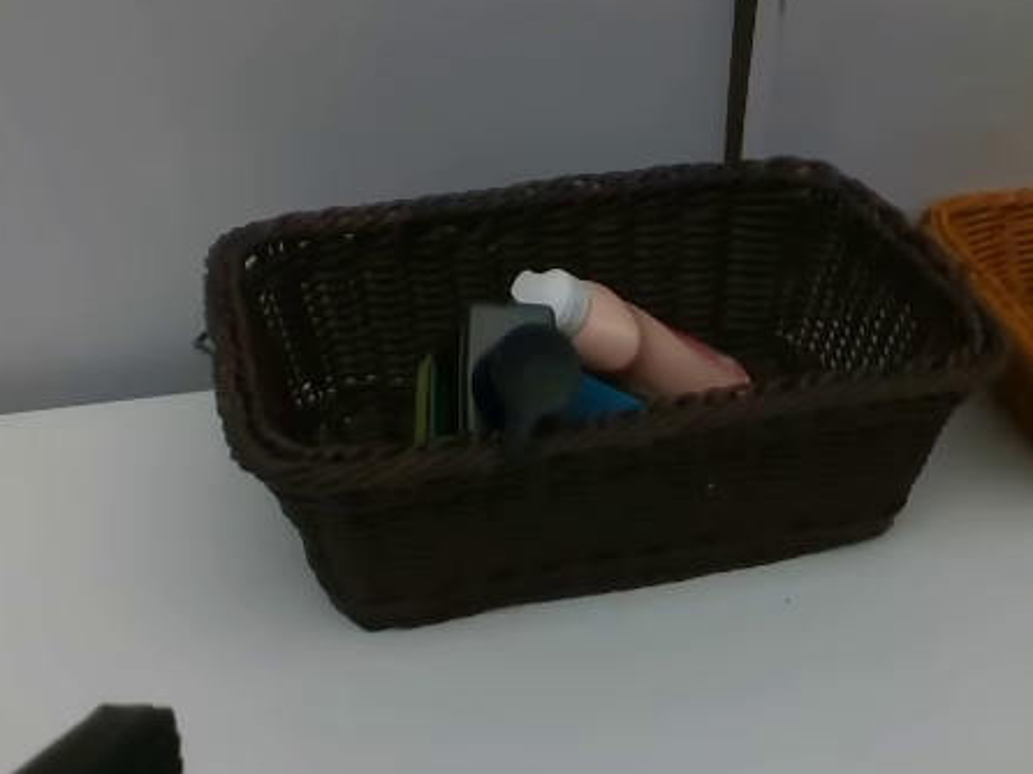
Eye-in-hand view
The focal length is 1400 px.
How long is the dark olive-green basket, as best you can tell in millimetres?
301 mm

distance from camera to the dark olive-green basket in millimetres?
541 mm

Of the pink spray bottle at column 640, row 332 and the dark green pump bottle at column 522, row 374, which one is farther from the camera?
the pink spray bottle

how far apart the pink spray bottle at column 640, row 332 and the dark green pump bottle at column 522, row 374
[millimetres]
116 mm

